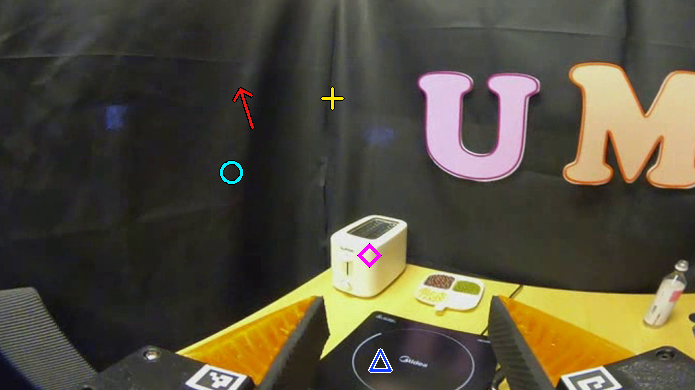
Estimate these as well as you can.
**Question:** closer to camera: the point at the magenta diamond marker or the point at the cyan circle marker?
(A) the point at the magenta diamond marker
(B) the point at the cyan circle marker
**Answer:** (A) the point at the magenta diamond marker

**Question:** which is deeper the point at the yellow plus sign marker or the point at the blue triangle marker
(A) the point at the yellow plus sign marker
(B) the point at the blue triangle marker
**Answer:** (A) the point at the yellow plus sign marker

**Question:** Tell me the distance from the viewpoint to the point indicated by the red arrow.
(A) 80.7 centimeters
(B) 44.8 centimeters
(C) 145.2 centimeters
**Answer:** (A) 80.7 centimeters

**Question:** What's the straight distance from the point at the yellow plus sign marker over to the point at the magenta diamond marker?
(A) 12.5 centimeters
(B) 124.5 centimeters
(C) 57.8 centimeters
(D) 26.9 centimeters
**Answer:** (C) 57.8 centimeters

